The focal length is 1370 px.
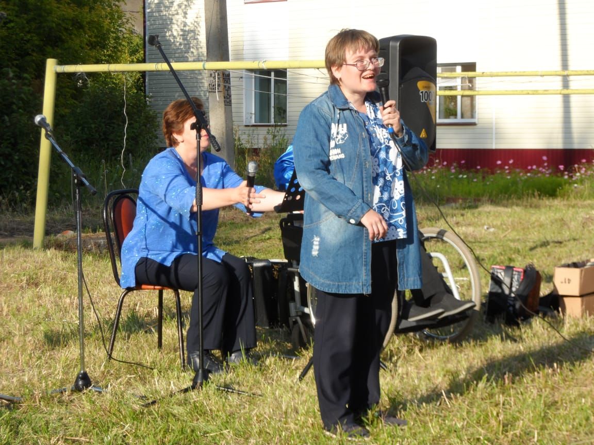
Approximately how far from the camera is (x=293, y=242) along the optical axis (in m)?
8.28

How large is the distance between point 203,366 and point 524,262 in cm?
704

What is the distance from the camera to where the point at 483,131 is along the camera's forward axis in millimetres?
32078

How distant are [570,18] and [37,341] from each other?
23021 mm

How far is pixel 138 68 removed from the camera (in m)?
13.1

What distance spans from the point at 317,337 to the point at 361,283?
47cm

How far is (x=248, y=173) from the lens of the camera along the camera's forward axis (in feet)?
20.7

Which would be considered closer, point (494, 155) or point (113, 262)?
point (113, 262)

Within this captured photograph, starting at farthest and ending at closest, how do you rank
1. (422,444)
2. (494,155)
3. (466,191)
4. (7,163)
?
(494,155) > (466,191) > (7,163) > (422,444)

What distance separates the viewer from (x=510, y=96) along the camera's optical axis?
32.2 meters

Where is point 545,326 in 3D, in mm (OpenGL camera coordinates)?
(1675, -704, -9257)

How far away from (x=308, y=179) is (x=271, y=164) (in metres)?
21.9

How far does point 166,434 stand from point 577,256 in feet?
27.9

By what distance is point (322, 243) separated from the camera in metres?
5.74

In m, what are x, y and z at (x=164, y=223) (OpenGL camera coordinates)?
(-0.79, 0.00, -8.16)

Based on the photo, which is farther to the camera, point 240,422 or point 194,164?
point 194,164

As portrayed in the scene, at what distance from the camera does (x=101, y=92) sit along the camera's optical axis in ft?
120

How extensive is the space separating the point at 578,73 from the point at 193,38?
2511cm

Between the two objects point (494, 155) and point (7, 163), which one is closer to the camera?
point (7, 163)

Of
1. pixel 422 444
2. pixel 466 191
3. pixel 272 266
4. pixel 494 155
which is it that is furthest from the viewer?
pixel 494 155

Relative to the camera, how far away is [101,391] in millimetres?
7116

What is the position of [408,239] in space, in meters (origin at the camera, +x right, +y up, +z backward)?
(0.48, -0.07, -5.91)

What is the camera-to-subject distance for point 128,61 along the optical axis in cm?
7882
